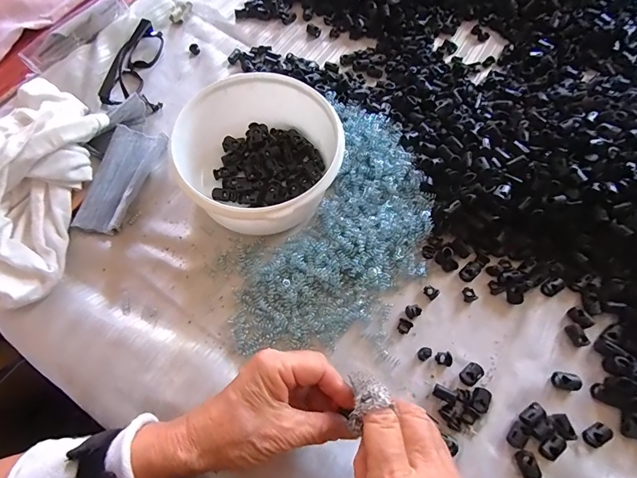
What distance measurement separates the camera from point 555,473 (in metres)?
0.307

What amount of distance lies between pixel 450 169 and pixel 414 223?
71mm

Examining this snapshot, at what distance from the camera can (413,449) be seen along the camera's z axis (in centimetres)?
21.1

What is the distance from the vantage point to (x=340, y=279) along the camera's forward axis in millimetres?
351

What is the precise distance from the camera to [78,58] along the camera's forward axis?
1.485ft

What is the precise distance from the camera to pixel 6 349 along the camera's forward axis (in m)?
0.597

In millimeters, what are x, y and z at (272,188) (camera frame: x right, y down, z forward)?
(-49, -53, 374)

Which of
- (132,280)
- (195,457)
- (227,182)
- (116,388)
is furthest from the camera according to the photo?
(227,182)

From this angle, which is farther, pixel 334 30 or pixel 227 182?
pixel 334 30

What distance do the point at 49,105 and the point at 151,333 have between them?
10.57 inches

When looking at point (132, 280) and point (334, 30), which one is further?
point (334, 30)

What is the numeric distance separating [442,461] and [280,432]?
0.319 feet

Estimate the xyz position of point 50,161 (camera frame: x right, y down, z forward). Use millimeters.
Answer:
(-269, -77, 340)

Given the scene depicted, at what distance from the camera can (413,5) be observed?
48.5 cm

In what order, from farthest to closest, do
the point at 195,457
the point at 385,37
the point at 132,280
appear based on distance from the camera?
the point at 385,37, the point at 132,280, the point at 195,457

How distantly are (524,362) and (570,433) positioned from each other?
2.35 inches

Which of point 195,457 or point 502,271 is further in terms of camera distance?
point 502,271

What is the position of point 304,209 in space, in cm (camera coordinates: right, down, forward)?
(-1.6, -3.0, 36.8)

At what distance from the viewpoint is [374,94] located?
43.4 cm

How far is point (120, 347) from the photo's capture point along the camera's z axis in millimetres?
318

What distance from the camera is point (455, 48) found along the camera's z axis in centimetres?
48.6

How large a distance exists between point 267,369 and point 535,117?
37.0 cm

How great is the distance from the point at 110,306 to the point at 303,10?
0.455m
